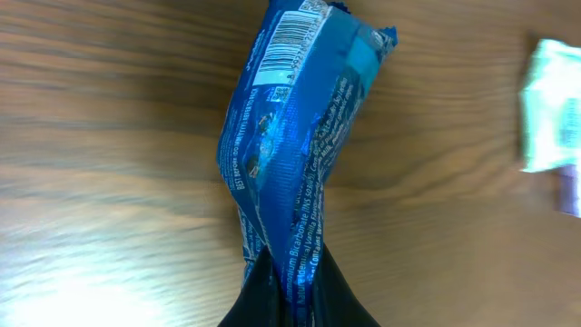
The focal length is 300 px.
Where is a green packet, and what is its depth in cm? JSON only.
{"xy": [551, 91], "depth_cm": 30.9}
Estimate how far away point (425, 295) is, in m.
0.263
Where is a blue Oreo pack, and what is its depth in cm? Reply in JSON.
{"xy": [320, 53], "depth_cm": 7.5}
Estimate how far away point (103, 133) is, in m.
0.141
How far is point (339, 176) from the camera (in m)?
0.208
